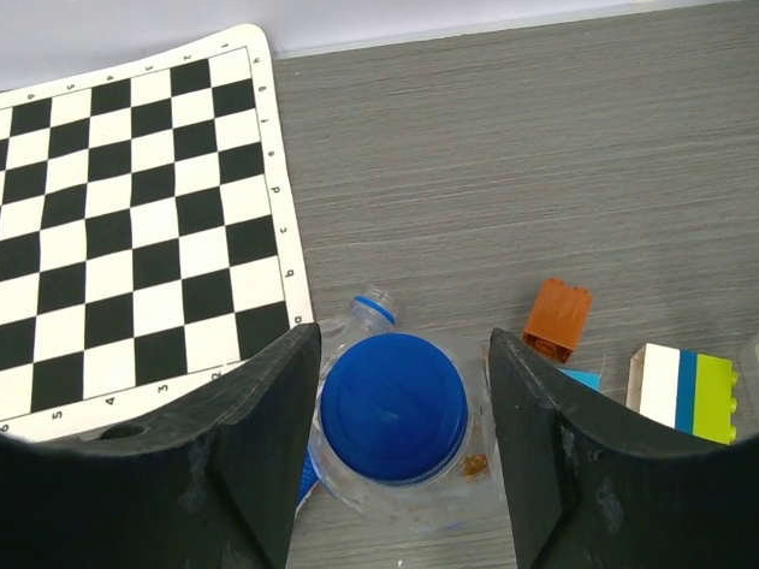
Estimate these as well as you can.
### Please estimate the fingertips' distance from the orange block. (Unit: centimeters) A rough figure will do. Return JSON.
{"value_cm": 19}

